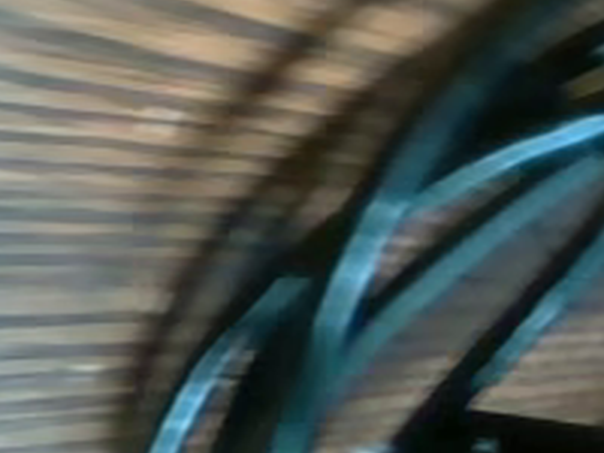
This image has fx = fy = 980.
Is pixel (360, 77) more than 200 millimetres from where the picture was taken?
No
Compute the depth of pixel (206, 394) in camera coordinates. Tell me briefly.
Around 113 millimetres.
pixel (487, 43) or pixel (131, 104) nearer to camera
Answer in a sentence.
It looks like pixel (131, 104) is nearer.
